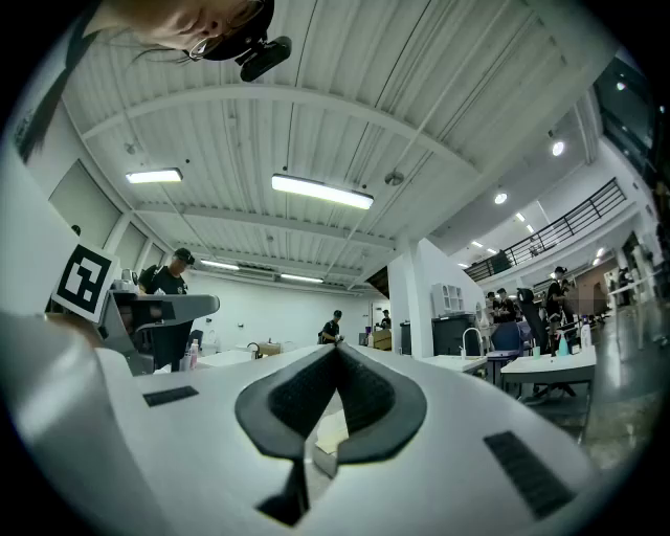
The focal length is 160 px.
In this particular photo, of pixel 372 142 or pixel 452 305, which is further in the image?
pixel 452 305

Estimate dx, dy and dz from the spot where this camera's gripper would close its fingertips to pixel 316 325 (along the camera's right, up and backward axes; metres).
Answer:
(-0.711, -1.976, -4.959)

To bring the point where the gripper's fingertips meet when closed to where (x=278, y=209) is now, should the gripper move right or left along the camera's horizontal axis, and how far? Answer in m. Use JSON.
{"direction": "left", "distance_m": 0.955}

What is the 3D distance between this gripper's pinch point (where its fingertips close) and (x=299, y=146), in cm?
192.9

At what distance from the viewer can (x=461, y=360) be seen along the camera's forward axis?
1282 mm

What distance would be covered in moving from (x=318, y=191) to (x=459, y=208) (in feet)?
6.163

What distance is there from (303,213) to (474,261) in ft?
25.246

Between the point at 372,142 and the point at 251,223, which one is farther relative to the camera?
the point at 251,223

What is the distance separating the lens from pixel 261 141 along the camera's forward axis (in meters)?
1.356

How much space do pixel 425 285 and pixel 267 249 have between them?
3.447m

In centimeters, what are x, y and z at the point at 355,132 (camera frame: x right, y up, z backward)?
(17.5, 132.9, -128.8)

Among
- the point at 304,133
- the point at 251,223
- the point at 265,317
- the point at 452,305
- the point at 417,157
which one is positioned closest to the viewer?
the point at 304,133

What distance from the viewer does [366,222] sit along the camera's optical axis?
2.632 meters

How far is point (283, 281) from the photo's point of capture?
5.015 metres

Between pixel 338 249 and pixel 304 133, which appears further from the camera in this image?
pixel 338 249

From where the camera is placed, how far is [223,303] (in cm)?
442.4

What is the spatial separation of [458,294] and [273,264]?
15.966 ft

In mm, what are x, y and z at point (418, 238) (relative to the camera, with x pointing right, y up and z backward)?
(1385, 464, -2513)

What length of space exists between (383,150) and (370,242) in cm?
164.7

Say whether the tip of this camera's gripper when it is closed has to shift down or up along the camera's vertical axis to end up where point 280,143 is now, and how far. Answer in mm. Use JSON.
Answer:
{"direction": "up", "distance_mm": 1374}

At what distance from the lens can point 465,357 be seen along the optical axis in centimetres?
130.3

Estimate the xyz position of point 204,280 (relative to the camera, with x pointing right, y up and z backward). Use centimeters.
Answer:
(-461.4, -52.0, -445.5)

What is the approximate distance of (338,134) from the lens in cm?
131.5

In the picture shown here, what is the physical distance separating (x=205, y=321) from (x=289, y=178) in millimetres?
5282

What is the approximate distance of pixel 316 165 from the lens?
5.471ft

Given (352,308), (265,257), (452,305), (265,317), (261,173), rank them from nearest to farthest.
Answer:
(261,173), (452,305), (265,257), (265,317), (352,308)

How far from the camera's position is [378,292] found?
5470mm
